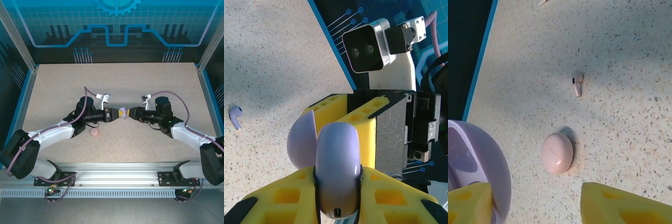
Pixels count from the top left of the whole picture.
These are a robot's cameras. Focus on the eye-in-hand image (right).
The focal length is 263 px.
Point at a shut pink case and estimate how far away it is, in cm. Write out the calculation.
Pixel: (557, 153)
Endpoints: (557, 132), (557, 174)
Apparent size = 174 - 132 = 42 px
True size ≈ 4.9 cm
Depth = focal length · true size / apparent size = 263 · 4.9 / 42 = 30.7 cm
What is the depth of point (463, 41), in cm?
73.6
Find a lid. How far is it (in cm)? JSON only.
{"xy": [475, 165], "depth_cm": 9.8}
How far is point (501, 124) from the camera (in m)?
0.498
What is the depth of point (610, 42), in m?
0.293
